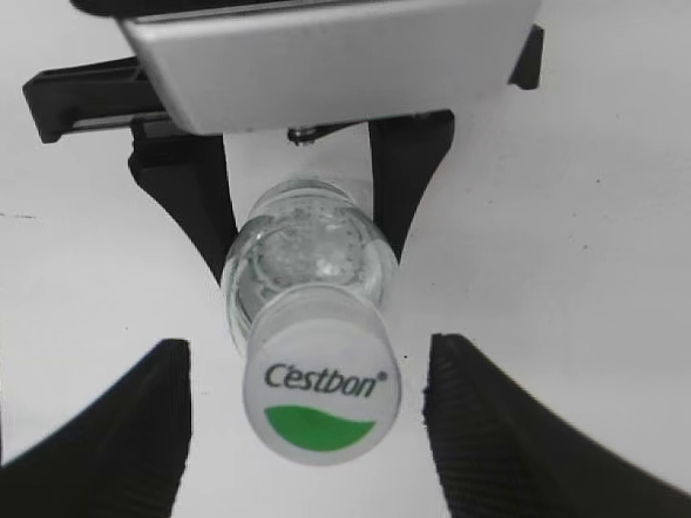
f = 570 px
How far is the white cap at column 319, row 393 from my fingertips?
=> 1 centimetre
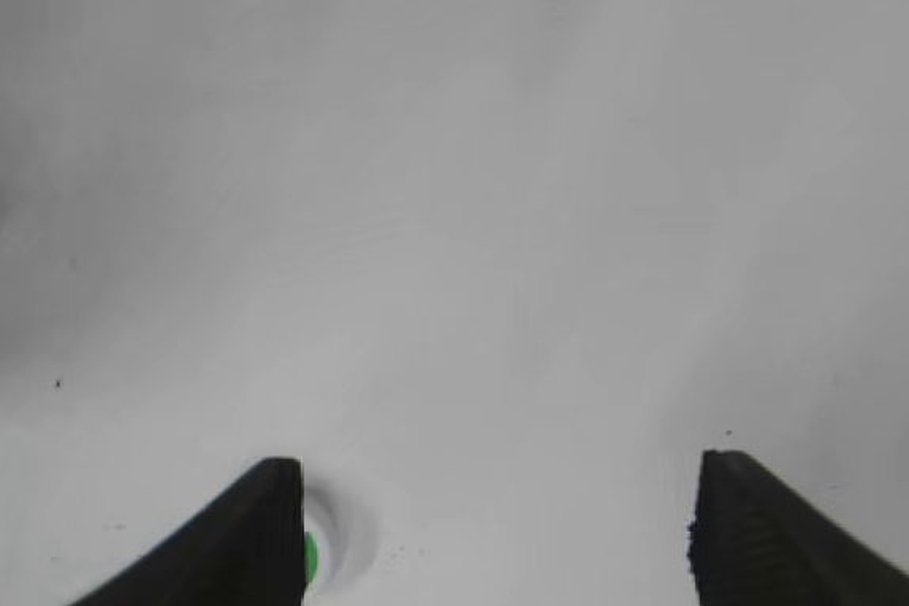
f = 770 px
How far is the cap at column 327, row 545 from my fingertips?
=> 11 centimetres
